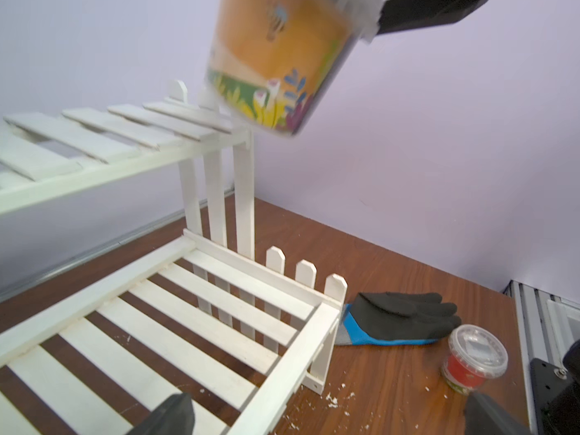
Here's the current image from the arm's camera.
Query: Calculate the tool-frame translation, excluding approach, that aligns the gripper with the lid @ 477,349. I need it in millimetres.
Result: right: 211 millimetres and down: 199 millimetres
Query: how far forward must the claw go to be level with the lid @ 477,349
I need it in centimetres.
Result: 21.0 centimetres
